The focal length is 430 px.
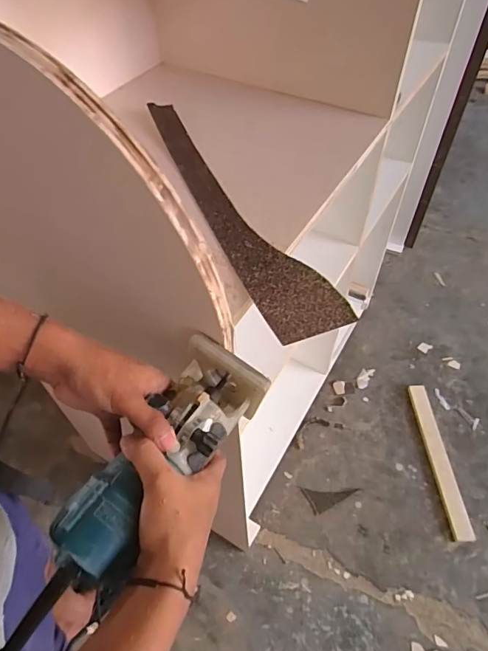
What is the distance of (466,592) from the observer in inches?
43.76

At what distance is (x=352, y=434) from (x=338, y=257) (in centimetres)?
63.5

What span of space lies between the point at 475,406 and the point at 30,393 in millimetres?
1458

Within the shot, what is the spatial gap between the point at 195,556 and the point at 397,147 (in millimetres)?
1353

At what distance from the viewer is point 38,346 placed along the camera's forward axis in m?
0.357

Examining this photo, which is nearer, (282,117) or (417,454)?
(282,117)

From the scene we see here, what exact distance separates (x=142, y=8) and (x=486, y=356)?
4.905ft

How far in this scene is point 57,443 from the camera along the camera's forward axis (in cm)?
137.6

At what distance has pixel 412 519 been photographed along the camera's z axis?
121.8cm

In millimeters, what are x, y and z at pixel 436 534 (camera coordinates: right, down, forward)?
(534, 580, 1198)

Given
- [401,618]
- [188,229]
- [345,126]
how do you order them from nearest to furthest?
1. [188,229]
2. [345,126]
3. [401,618]

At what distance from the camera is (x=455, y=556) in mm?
1163

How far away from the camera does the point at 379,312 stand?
1690mm

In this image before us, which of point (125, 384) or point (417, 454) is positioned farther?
point (417, 454)

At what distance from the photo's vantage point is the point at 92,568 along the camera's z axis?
31.8cm

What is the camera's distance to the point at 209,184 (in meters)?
0.642

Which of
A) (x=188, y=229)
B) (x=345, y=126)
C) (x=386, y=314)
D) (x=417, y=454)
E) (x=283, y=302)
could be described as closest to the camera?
(x=188, y=229)

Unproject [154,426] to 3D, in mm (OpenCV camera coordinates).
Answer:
(-74, 83, 358)

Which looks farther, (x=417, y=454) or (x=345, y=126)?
(x=417, y=454)

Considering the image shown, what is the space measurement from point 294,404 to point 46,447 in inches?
31.23

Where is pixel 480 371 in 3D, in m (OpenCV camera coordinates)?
(0.840, 0.164, 1.537)

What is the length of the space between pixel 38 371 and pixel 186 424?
13.2 cm

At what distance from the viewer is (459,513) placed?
4.036ft
